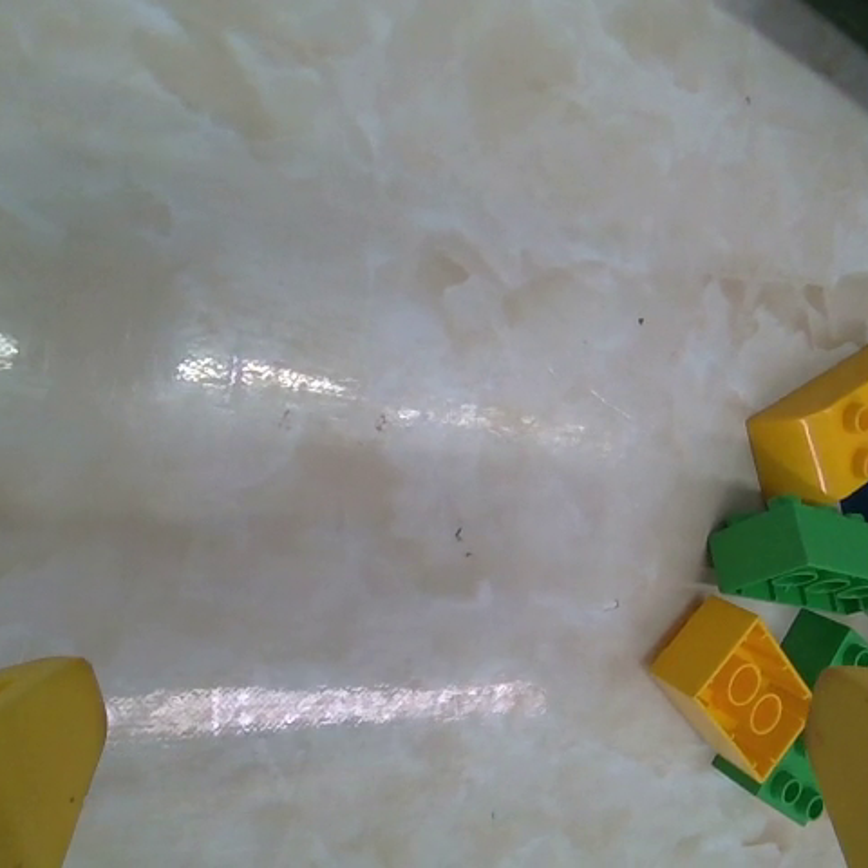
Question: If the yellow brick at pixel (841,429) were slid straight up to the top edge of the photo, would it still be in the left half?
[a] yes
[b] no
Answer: b

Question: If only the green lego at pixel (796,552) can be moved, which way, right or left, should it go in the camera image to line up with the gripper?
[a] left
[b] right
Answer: a

